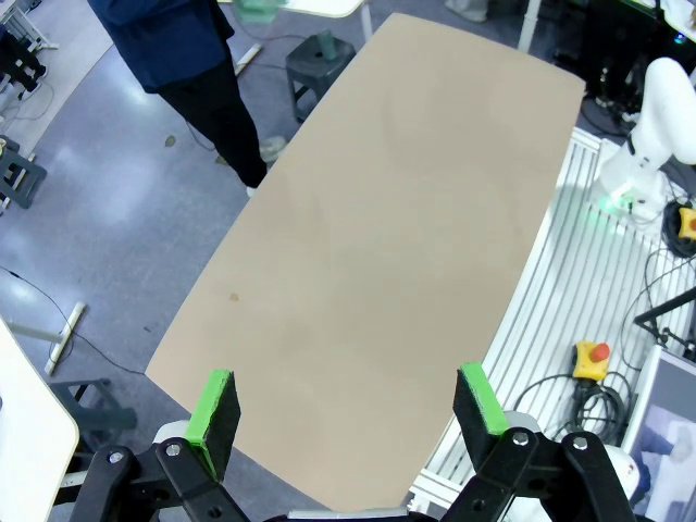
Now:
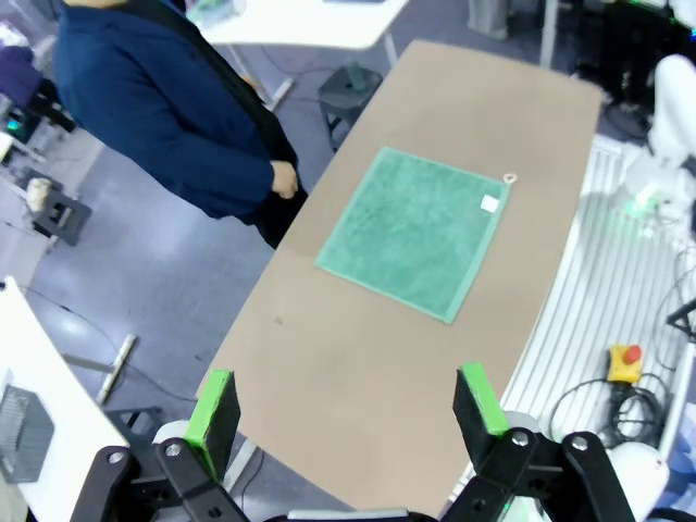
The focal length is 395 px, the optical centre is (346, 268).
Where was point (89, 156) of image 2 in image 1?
[47, 115]
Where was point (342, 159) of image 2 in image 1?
[308, 130]
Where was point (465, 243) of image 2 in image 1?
[435, 226]
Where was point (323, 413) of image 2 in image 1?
[278, 399]
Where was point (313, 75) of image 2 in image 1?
[282, 42]
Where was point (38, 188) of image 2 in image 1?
out of view
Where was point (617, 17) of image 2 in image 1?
[601, 13]
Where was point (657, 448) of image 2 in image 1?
[620, 447]
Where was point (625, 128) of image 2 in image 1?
[598, 123]
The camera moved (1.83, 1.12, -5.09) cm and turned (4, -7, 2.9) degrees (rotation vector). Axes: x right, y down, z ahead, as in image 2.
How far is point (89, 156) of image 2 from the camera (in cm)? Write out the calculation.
Match in image 1: (47, 115)
Lens distortion: too large to triangulate
Depth by eye ≈ 302.9 cm
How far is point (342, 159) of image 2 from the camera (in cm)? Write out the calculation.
Match in image 1: (308, 130)
Lens distortion: small
With the camera's turn undone = (308, 130) rotated by (-4, 7, -2.9) degrees = (351, 162)
Disparity in x = 351 − 342 = 9 px, too small to triangulate
Depth by eye ≈ 98.6 cm
